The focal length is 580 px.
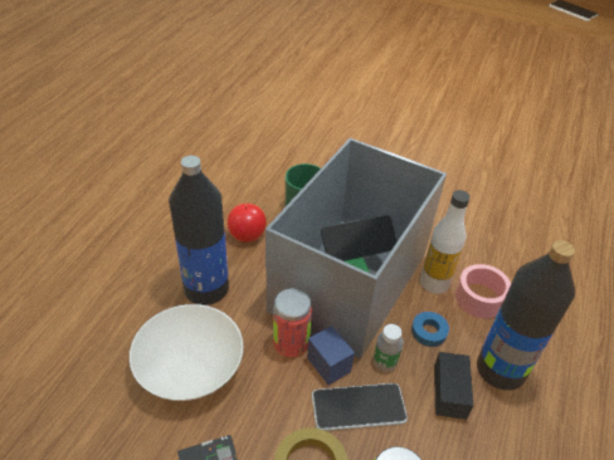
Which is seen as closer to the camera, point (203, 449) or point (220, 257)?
point (203, 449)

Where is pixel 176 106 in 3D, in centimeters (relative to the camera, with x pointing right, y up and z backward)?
(-35.2, 33.5, -158.0)

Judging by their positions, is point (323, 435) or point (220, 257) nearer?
point (323, 435)

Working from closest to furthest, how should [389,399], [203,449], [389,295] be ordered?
[203,449] < [389,399] < [389,295]

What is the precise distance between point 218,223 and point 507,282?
56.1 cm

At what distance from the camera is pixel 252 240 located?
3.961ft

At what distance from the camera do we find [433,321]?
1084 millimetres

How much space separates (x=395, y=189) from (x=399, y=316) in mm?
247

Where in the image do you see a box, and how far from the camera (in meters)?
[453,386], 0.951 meters

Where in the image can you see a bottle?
(446,246)

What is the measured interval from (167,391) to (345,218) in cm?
53.1

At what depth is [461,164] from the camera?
1450mm

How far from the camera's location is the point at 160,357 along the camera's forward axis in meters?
1.011

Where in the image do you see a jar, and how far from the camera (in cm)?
(291, 322), 95.9 cm

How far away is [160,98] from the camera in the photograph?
5.258ft

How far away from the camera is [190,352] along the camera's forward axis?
3.365 feet

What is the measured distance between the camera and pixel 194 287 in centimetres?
107.1

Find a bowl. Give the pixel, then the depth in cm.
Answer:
(186, 352), 102.5 cm

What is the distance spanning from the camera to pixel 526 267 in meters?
0.868

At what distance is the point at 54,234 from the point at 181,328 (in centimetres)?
39.2

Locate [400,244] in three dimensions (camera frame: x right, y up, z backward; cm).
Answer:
(15.1, -2.3, -94.2)
